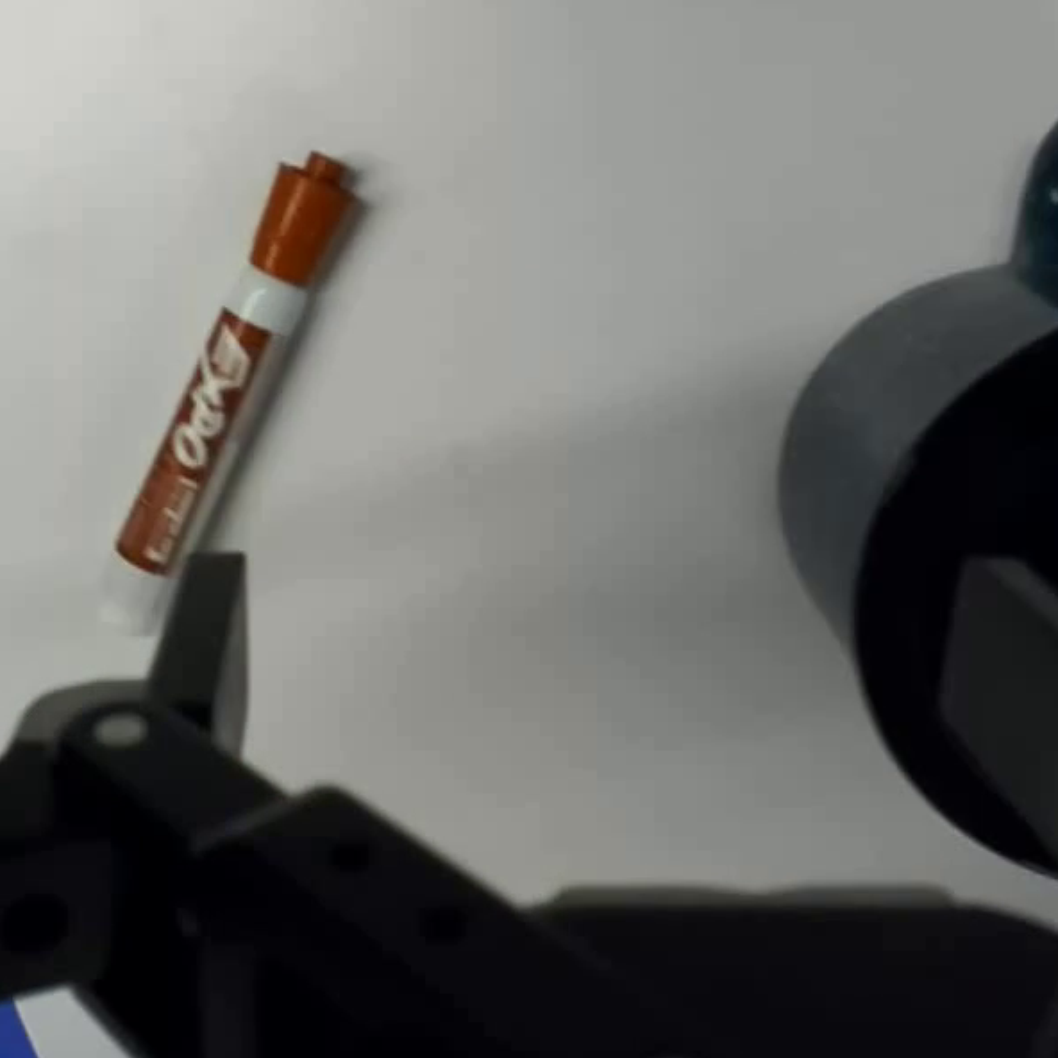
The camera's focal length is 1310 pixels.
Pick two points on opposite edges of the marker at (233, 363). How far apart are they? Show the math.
Actual size ≈ 12.6 cm
Edge pixels: (114, 624), (328, 158)
Size in the image = sqrt((328 - 114)^2 + (624 - 158)^2) = 513 px
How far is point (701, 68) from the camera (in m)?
0.282
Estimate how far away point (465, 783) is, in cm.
33.0
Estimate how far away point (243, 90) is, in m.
0.293
